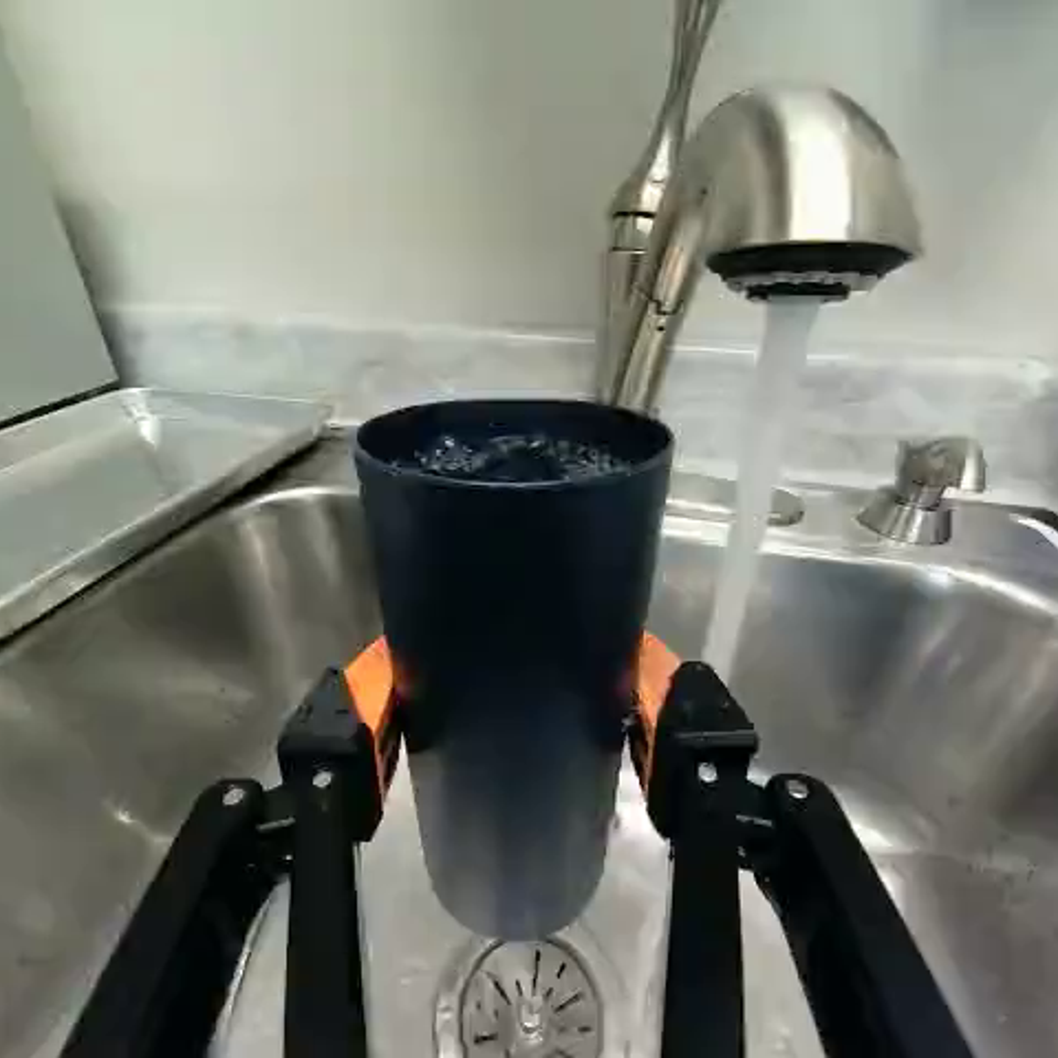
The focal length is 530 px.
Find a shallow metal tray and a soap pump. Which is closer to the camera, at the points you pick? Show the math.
Shallow metal tray: pixel (51, 503), depth ~ 37.4 cm
Soap pump: pixel (920, 492), depth ~ 33.1 cm
Compare the depths: 33.1 < 37.4
Answer: soap pump
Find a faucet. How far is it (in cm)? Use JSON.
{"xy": [810, 186], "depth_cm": 12.4}
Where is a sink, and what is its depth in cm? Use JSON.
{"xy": [975, 730], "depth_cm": 32.0}
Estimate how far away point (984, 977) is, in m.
0.274
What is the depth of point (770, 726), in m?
0.389
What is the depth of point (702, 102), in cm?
35.0
